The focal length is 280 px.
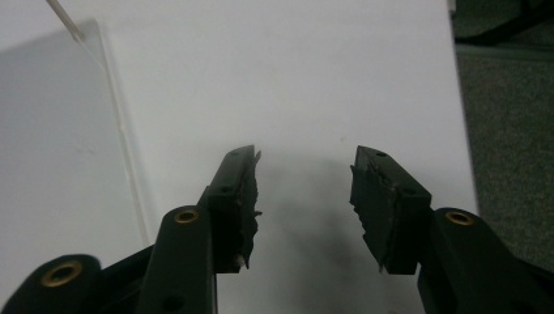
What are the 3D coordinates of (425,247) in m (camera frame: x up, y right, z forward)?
(-0.023, 0.038, 0.071)

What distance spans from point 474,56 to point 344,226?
1.220m

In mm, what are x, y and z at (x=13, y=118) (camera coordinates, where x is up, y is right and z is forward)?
(24, -163, 175)

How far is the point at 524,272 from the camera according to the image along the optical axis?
53 millimetres

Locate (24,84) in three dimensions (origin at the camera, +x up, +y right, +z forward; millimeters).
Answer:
(50, -172, 193)

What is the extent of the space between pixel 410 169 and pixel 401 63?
0.073 m

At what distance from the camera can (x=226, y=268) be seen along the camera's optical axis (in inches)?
3.02

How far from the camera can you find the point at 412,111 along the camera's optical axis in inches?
5.84

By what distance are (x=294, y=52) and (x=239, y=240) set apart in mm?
142

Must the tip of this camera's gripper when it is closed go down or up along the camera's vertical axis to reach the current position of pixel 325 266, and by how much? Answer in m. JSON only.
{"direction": "down", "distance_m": 0.035}

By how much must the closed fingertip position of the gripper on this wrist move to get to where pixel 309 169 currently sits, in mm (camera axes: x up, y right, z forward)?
(3, 7, 23)

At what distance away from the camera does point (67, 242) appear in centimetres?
12.7

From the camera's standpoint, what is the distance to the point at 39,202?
140mm

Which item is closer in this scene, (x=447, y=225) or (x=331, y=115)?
(x=447, y=225)

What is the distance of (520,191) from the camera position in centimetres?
77.7

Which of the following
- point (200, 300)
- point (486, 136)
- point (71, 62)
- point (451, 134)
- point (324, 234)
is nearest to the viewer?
point (200, 300)

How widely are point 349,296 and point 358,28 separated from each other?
0.545 feet

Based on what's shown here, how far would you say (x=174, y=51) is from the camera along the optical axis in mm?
196

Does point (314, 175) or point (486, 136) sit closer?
point (314, 175)

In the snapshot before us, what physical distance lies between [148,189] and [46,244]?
0.162 ft

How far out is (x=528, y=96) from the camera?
3.031 feet

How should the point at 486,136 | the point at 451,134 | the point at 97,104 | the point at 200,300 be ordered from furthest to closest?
the point at 486,136 > the point at 97,104 > the point at 451,134 > the point at 200,300

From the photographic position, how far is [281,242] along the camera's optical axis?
11.7cm

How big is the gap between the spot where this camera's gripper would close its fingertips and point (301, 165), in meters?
0.025

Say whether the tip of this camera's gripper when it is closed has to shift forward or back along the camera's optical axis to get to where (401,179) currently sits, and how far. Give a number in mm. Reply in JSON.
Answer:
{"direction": "back", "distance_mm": 35}

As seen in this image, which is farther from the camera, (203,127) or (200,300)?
(203,127)

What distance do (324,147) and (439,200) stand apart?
2.19 inches
